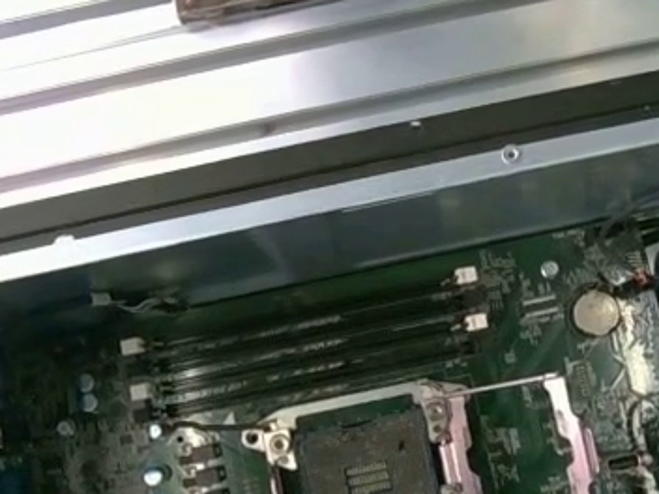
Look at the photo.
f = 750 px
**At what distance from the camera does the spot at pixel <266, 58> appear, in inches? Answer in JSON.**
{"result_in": 14.8}

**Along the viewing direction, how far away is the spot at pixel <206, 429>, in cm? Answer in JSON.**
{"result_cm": 32.6}

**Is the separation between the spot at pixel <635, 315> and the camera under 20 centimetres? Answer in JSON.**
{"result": false}

